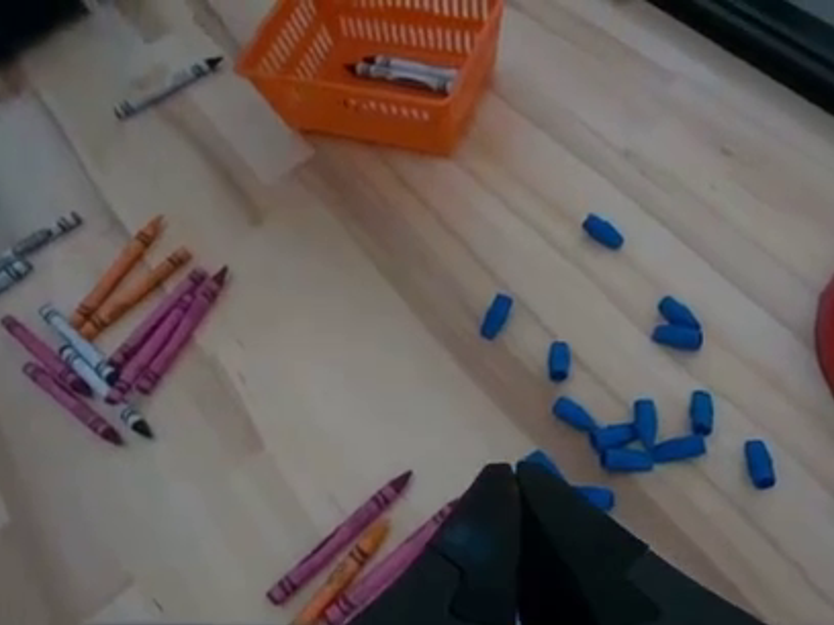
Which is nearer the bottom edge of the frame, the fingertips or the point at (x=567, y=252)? the fingertips
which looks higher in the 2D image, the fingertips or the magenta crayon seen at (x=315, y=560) the fingertips
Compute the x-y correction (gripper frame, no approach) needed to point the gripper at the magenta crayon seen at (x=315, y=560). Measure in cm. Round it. left 8, then down 15
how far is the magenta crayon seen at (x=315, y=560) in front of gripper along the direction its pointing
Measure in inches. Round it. 7
